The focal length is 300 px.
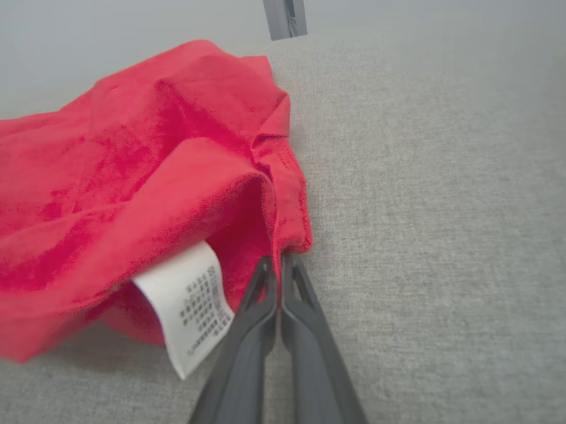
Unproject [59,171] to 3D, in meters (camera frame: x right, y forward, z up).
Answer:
(-0.113, 0.150, 0.020)

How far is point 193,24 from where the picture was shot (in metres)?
0.580

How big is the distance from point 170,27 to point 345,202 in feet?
2.026

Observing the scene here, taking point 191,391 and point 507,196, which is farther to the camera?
point 507,196

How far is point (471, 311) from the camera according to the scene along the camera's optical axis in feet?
0.311

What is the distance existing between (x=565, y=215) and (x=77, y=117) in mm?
247

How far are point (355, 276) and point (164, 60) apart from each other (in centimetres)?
14.3

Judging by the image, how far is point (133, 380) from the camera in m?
0.100

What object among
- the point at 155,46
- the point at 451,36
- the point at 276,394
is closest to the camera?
the point at 276,394

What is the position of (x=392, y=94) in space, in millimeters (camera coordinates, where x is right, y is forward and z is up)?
(63, 182, 68)

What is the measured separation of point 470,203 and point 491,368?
0.062 meters

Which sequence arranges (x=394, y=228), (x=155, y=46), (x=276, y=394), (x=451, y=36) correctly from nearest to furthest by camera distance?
1. (x=276, y=394)
2. (x=394, y=228)
3. (x=451, y=36)
4. (x=155, y=46)

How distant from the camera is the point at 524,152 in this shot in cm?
13.4

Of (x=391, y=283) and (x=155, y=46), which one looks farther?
(x=155, y=46)

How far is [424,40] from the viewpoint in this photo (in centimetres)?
23.1

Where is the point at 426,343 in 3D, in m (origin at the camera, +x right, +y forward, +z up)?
(0.044, 0.091, -0.041)

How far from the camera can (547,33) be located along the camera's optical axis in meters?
0.209

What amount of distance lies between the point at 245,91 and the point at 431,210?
0.101 m

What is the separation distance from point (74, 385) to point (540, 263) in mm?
171

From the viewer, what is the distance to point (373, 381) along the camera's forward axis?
0.087 metres

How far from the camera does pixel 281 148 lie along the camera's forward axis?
0.459ft

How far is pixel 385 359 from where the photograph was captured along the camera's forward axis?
90 mm

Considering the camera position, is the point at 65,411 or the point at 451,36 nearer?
the point at 65,411
